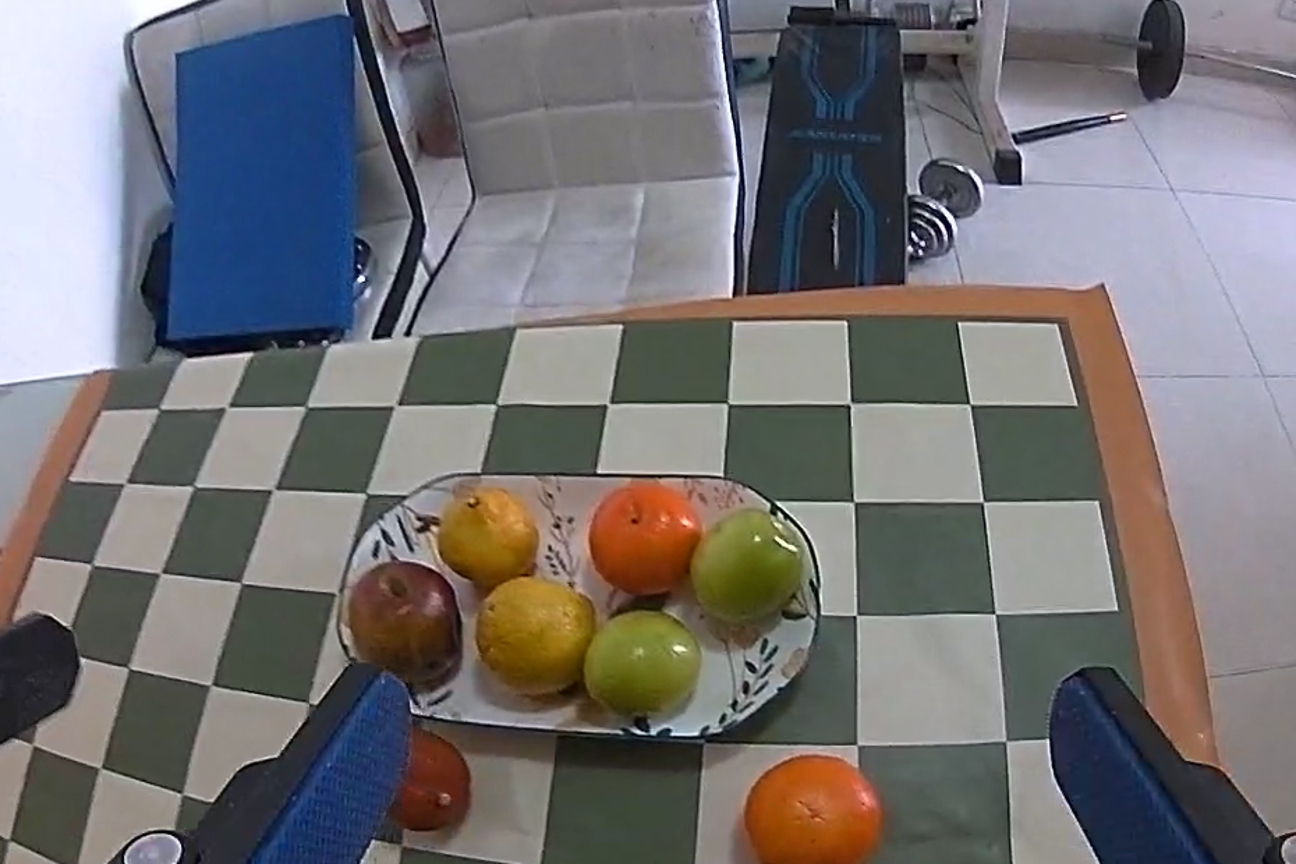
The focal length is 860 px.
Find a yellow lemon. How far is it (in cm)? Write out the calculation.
Pixel: (535, 625)
Endpoints: (475, 618), (586, 653)
Apparent size = √((586 − 475)² + (653 − 618)²) = 116 px
Real size ≈ 5.9 cm
Depth = focal length × real size ÷ apparent size = 860 × 5.9 ÷ 116 = 43.7 cm
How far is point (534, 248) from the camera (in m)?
1.143
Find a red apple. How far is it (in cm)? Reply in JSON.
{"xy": [403, 619], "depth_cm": 42.0}
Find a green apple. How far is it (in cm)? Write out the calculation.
Pixel: (644, 657)
Endpoints: (584, 662), (700, 662)
Apparent size = 700 − 584 = 116 px
Real size ≈ 5.7 cm
Depth = focal length × real size ÷ apparent size = 860 × 5.7 ÷ 116 = 42.3 cm
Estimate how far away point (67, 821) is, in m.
0.403
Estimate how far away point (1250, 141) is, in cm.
192.3
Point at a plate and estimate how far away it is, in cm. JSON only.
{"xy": [744, 662], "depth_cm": 44.9}
